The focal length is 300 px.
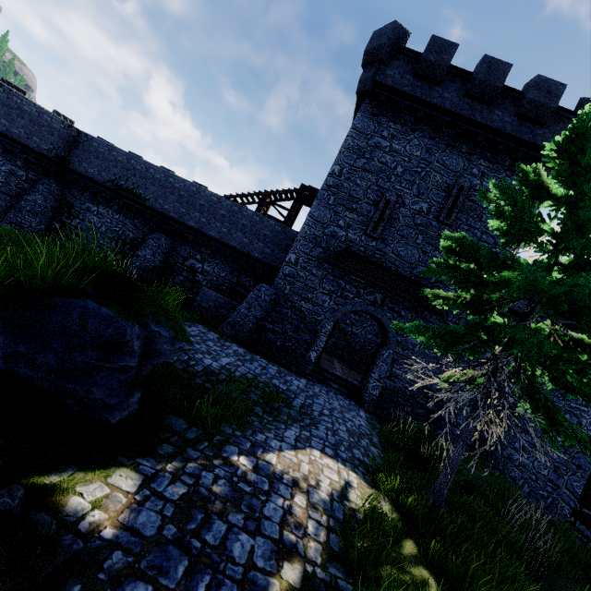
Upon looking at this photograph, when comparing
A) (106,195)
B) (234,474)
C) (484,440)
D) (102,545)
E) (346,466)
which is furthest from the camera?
(106,195)

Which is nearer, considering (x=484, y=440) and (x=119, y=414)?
(x=119, y=414)

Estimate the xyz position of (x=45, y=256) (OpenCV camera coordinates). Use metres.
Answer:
(-3.43, -0.54, 4.05)

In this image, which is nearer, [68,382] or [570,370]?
[68,382]

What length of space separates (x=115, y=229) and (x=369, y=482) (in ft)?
67.1

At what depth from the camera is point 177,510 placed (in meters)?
3.38

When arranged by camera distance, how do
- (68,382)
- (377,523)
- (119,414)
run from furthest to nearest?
(377,523)
(119,414)
(68,382)

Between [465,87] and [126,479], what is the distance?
61.9 feet

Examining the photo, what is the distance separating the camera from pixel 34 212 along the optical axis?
18578 mm

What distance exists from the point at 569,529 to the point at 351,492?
9738mm

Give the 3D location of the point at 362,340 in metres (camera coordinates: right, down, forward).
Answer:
(4.99, 3.34, 22.05)

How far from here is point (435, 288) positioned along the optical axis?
554 inches

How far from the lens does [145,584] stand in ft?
8.26

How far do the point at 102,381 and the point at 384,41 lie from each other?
58.4 feet

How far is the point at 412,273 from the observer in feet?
46.6

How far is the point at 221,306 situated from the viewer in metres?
16.1

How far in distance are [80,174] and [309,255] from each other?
650 inches

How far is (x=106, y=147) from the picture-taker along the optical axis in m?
19.2

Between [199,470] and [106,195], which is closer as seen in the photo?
[199,470]

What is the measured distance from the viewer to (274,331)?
1430 centimetres

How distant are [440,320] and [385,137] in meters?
9.39

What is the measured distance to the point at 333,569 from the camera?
12.0 ft

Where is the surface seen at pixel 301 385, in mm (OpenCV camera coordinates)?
(236, 3540, 11617)
